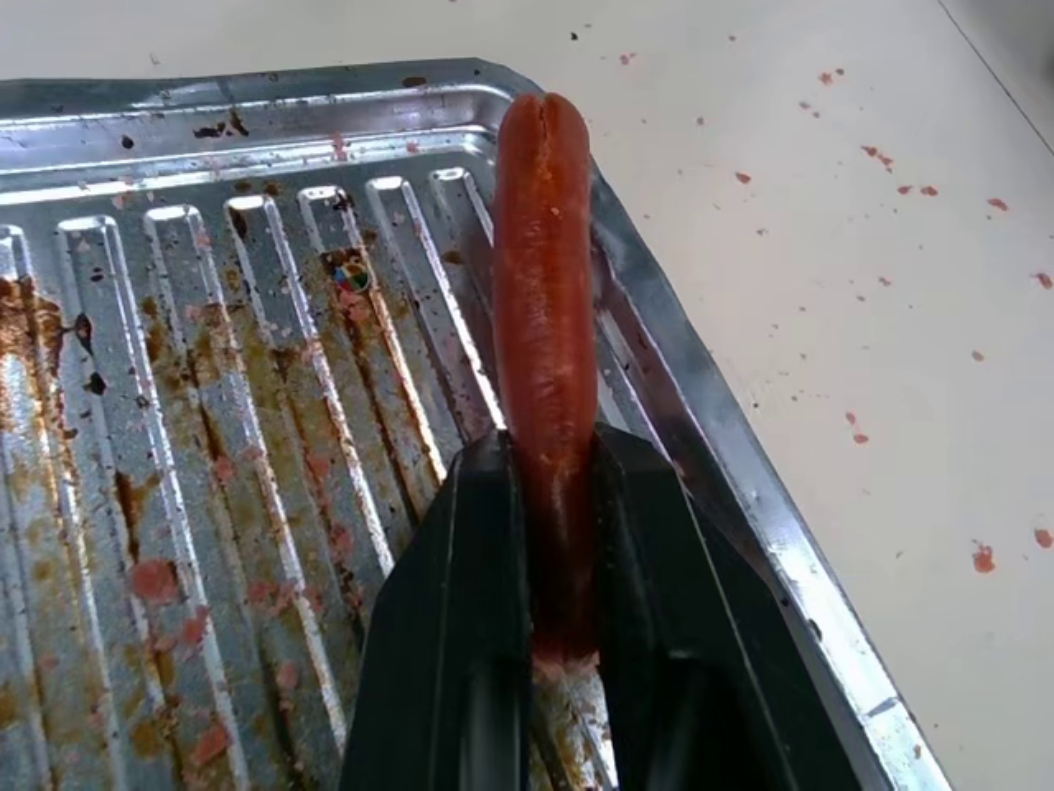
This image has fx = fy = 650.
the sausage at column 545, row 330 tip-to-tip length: 9.0 centimeters.
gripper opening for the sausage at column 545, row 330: 1.5 centimeters.
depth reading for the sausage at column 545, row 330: 9.6 centimeters.
